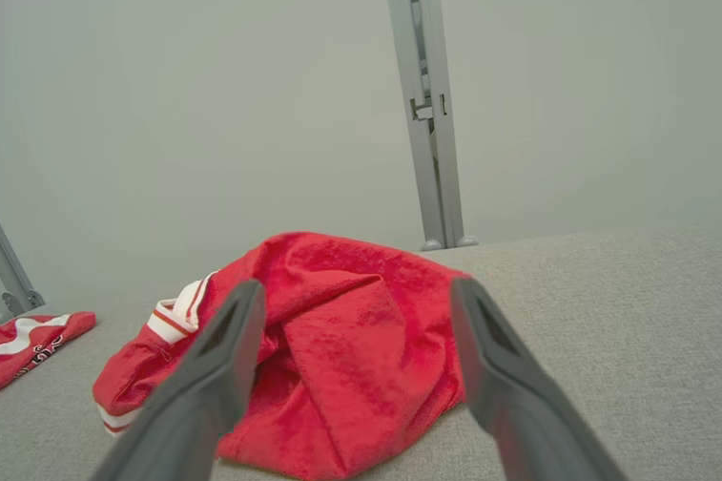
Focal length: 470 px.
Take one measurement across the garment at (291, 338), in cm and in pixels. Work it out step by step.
Physical size: about 16.8 cm
Endpoints: (259, 467), (317, 234)
Size in pixels = sqrt((317 - 259)^2 + (467 - 234)^2) = 240 px
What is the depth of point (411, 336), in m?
0.32
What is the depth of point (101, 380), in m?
0.32
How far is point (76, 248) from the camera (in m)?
1.07
